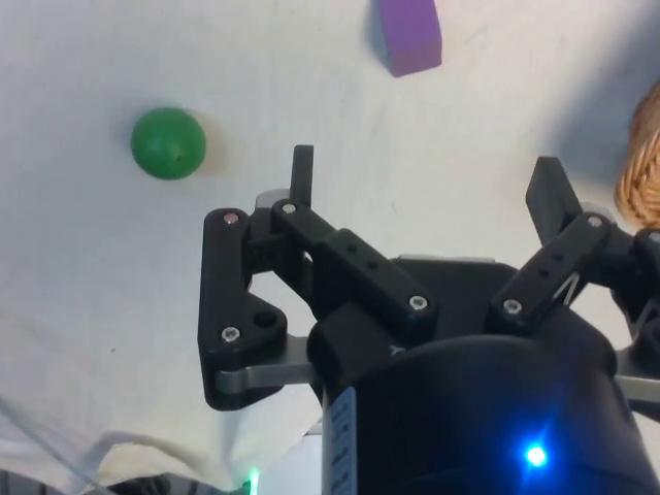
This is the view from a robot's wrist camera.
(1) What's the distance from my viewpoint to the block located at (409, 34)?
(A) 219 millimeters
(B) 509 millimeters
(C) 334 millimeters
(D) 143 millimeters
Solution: (C) 334 millimeters
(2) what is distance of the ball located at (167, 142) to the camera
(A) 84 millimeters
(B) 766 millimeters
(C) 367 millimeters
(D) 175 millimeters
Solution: (C) 367 millimeters
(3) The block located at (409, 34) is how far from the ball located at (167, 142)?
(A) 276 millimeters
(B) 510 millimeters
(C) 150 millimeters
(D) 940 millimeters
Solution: (C) 150 millimeters
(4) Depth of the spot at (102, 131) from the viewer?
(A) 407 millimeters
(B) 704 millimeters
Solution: (A) 407 millimeters
